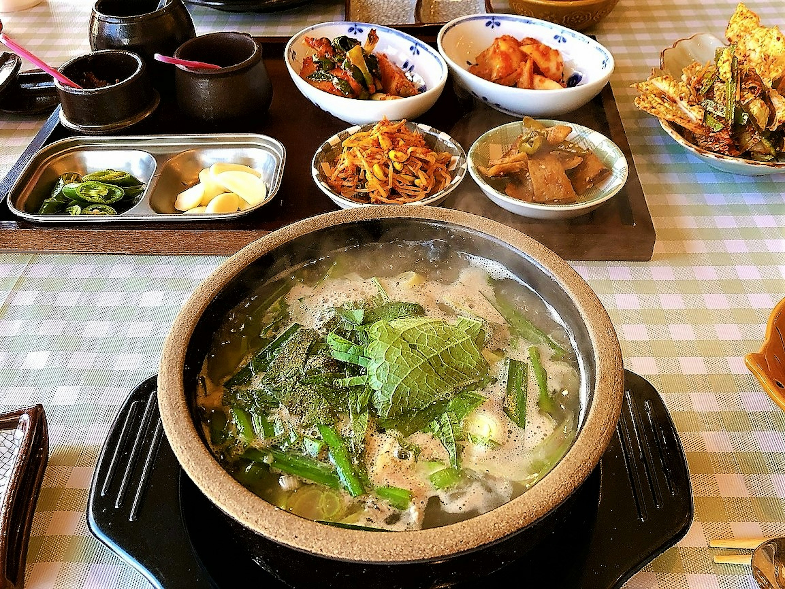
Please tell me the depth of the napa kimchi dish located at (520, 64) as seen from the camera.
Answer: Estimated at 21.3 inches.
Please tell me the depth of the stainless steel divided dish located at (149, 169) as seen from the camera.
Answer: Estimated at 19.7 inches.
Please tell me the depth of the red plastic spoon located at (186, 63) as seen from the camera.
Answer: Estimated at 19.8 inches.
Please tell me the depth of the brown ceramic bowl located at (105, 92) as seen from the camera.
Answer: Estimated at 19.5 inches.
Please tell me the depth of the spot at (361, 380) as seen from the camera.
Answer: Estimated at 12.9 inches.
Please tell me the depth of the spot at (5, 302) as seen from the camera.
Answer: Estimated at 17.3 inches.
